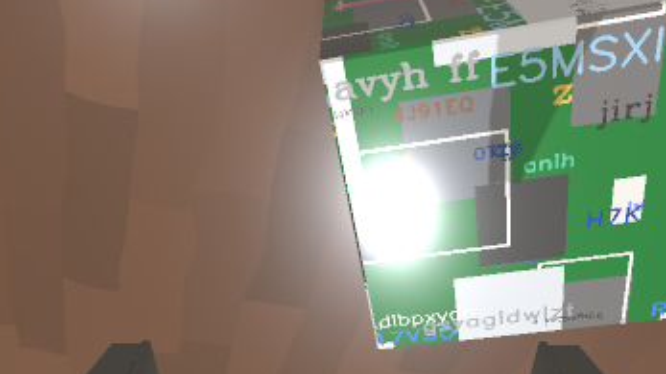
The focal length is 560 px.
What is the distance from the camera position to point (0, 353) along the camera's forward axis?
291 mm

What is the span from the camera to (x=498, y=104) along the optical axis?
146mm

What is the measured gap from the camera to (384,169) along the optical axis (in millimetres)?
157

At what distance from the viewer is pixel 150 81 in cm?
20.6

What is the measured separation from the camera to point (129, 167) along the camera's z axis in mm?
227

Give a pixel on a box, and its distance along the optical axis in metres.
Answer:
(645, 127), 0.149 metres

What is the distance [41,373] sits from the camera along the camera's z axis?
11.77 inches

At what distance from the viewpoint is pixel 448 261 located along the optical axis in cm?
17.5

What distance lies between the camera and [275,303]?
268mm
